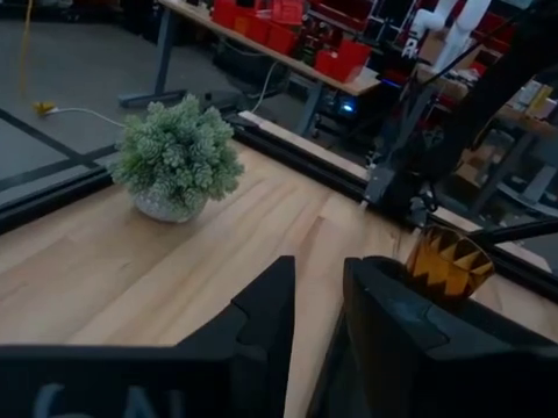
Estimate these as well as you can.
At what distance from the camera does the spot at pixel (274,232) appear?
52.9 centimeters

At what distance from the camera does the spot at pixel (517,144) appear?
189.0 centimeters

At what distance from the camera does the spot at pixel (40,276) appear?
34.2 centimeters

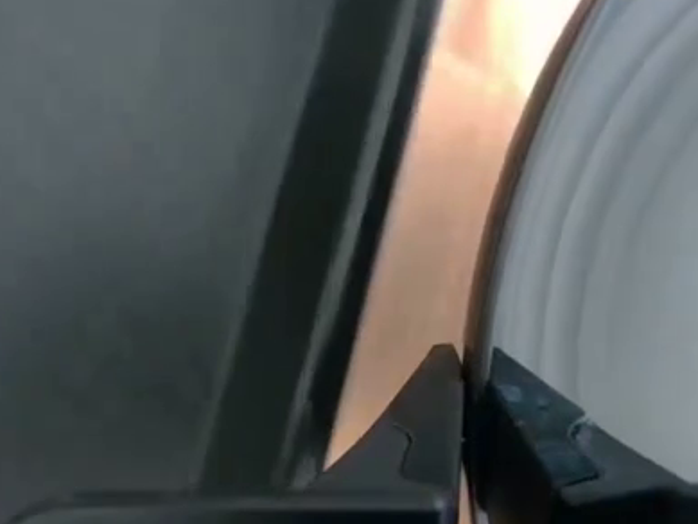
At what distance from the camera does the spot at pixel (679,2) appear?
10.8 centimeters

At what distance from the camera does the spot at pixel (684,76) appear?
11.6 centimeters

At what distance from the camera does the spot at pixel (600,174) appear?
11.6 centimeters

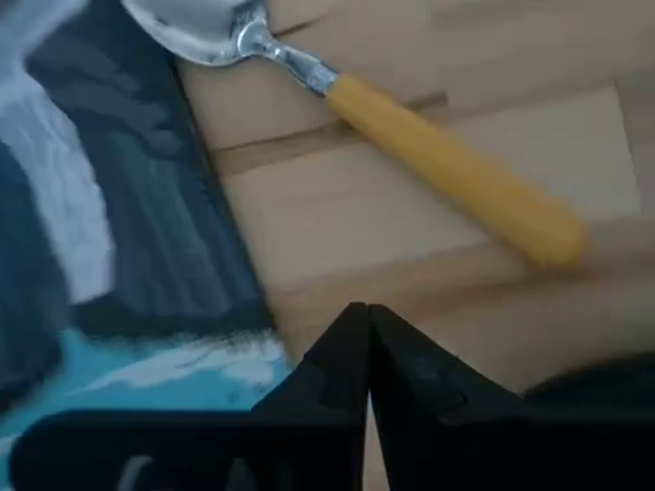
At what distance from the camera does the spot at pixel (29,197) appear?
17.3 centimeters

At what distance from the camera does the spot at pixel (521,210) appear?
13.8 centimeters

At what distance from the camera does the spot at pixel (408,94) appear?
15.0 centimeters

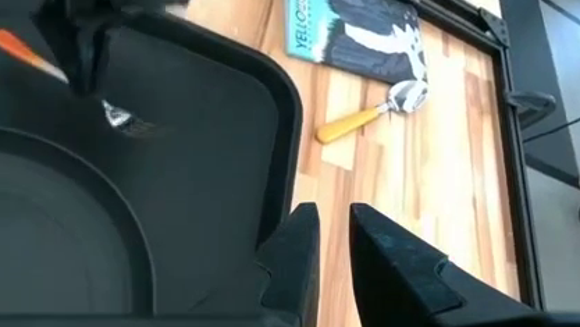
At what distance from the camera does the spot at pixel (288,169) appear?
45.3 centimeters

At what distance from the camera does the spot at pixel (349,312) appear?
44.3 centimeters

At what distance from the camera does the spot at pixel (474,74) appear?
70.5 centimeters

